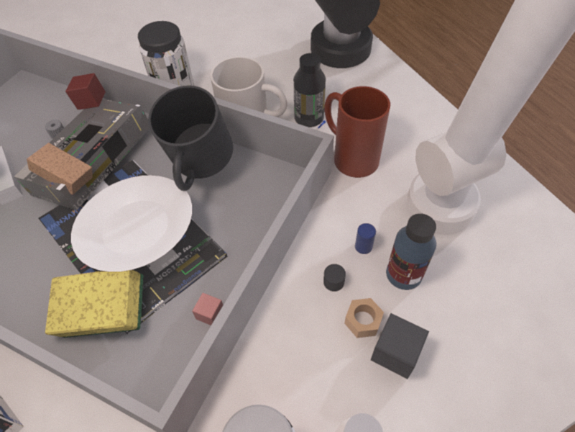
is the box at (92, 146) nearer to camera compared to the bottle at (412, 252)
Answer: No.
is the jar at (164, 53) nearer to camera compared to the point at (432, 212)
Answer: No.
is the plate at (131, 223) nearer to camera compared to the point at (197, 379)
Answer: No.
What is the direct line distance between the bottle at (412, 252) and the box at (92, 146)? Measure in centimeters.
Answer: 44.7
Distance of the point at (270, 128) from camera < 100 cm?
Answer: Yes.
